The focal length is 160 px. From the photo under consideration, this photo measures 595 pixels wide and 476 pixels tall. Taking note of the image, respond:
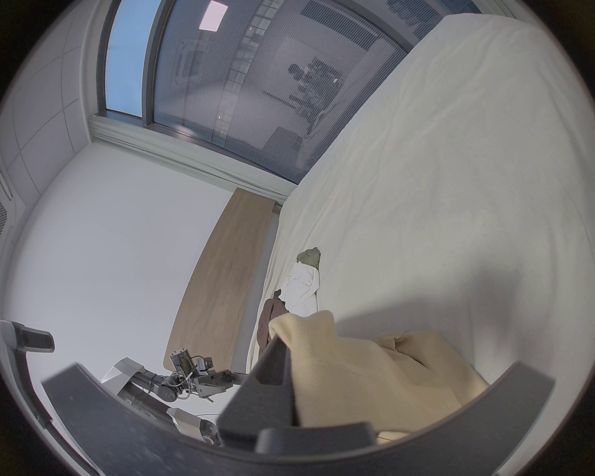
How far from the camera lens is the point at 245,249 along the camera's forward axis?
1.16 metres

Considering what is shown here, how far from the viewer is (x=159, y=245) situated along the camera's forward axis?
3.047 ft

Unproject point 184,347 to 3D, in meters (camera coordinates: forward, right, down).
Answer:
(0.705, -0.664, 0.635)

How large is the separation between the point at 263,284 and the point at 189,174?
1.20m

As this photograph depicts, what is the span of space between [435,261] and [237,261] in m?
1.10

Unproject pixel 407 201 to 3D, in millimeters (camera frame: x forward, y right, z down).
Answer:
(310, 240, -83)

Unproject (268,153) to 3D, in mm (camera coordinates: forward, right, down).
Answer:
(1290, -263, -737)

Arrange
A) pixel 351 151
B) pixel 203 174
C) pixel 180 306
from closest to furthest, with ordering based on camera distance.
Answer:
pixel 351 151
pixel 180 306
pixel 203 174

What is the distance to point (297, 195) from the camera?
114.3 centimetres

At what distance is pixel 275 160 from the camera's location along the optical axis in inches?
52.88

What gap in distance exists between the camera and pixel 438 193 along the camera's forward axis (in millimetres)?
240

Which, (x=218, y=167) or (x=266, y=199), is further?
(x=266, y=199)

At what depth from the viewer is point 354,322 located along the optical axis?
1.073ft

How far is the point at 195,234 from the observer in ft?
3.61

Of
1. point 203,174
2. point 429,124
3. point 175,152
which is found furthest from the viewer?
point 203,174

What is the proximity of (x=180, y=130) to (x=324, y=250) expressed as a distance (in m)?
1.66

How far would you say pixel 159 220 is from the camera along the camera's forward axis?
998 millimetres

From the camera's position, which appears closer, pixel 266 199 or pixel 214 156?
pixel 214 156

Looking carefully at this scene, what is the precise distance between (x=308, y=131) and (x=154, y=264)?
4.833 feet

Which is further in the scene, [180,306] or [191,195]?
[191,195]

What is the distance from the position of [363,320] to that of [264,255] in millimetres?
1014

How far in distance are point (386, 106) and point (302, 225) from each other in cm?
67.5

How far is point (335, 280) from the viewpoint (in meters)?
0.45
